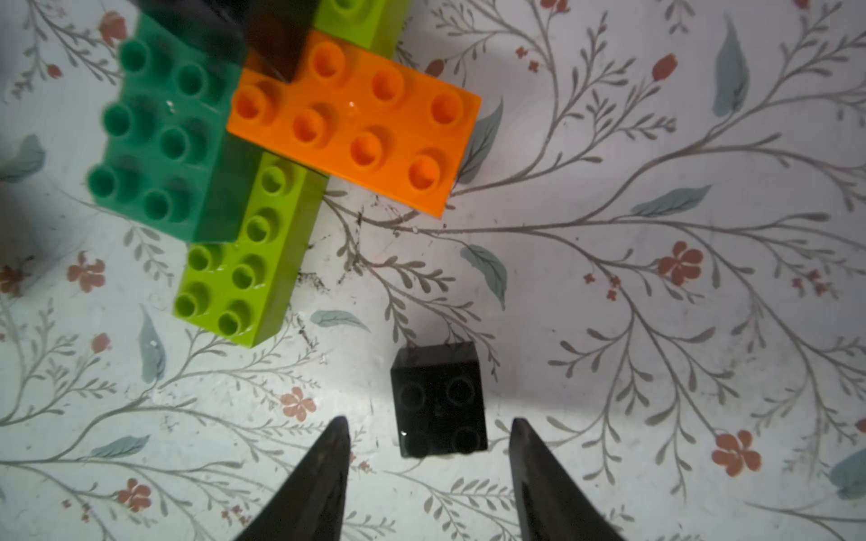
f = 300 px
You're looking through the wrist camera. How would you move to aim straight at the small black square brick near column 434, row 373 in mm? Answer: 1 millimeter to the right, 9 millimeters up
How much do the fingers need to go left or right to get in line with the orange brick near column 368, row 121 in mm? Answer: 17 millimeters to the left
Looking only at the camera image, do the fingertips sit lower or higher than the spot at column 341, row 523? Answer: higher
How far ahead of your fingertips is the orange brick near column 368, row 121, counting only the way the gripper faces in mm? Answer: 25 millimeters
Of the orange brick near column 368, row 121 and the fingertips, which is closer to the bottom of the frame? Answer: the fingertips
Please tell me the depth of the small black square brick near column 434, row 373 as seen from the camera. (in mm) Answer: 106 millimeters
